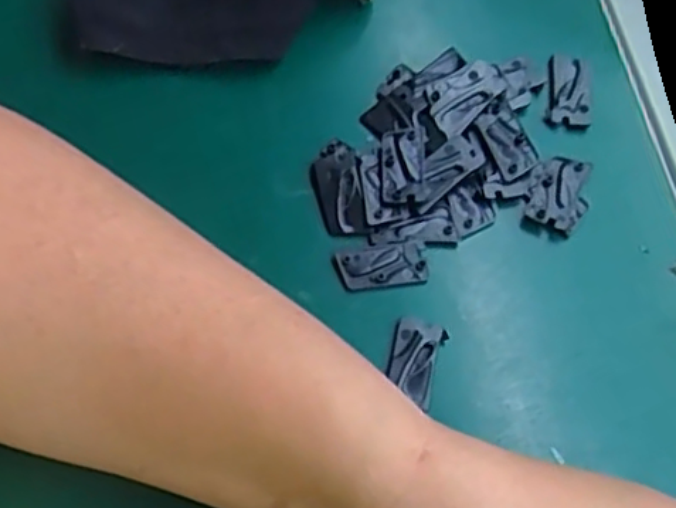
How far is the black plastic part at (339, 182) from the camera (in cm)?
32.1
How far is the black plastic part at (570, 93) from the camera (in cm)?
33.4
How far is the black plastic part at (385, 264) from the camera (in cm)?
31.1
